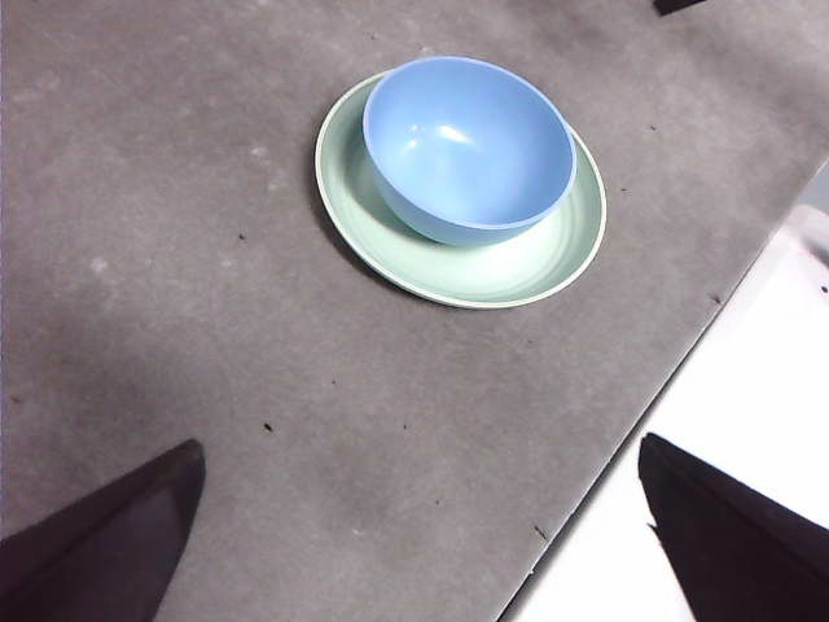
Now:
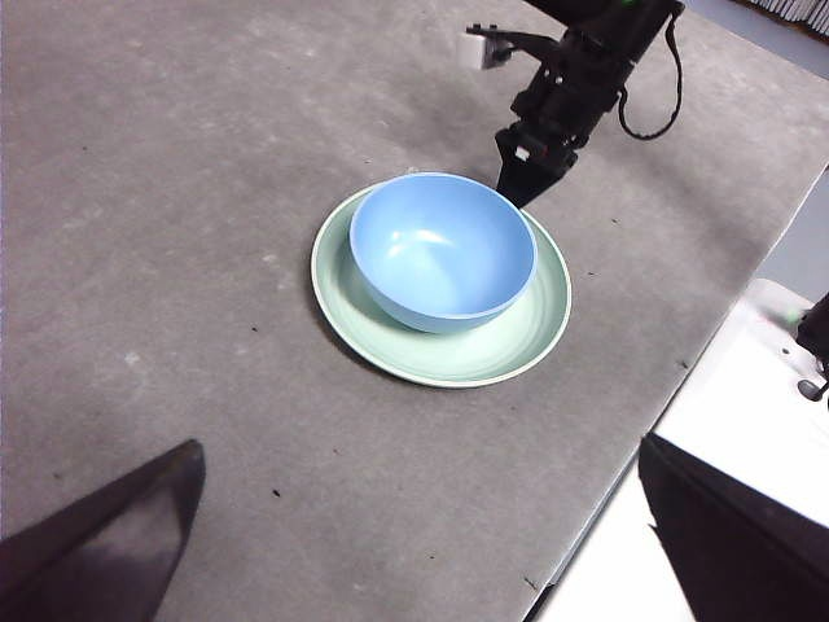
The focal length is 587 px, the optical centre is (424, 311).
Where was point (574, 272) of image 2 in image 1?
[606, 187]
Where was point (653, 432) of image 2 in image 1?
[676, 377]
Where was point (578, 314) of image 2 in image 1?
[607, 236]
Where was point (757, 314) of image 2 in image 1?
[798, 245]
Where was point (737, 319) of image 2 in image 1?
[777, 250]
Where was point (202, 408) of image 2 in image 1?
[183, 328]
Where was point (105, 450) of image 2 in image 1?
[71, 372]
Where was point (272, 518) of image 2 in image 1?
[263, 455]
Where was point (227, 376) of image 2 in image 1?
[211, 291]
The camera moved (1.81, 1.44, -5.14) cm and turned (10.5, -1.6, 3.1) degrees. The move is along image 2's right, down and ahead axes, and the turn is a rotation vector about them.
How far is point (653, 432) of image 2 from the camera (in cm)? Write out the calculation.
In image 1: (676, 377)
Lens distortion: small
Corrected for the turn = (676, 377) rotated by (-10.5, 1.6, -3.1) degrees = (712, 476)
Disparity in x = 712 - 653 = 59 px
Pixels from centre = 712 - 424 = 288 px
Depth = (focal length × move right - pixels from centre × move ahead) / disparity = (587 × 1.81 - 288 × (-5.14)) / 59 = (1062.47 - (-1480.32)) / 59 = 2542.79 / 59 = 43.1 cm
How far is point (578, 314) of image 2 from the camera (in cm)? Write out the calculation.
In image 1: (607, 236)
Lens distortion: small
Corrected for the turn = (607, 236) rotated by (-10.5, 1.6, -3.1) degrees = (622, 334)
Disparity in x = 622 - 578 = 44 px
Pixels from centre = 622 - 424 = 198 px
Depth = (focal length × move right - pixels from centre × move ahead) / disparity = (587 × 1.81 - 198 × (-5.14)) / 44 = (1062.47 - (-1017.72)) / 44 = 2080.19 / 44 = 47.3 cm
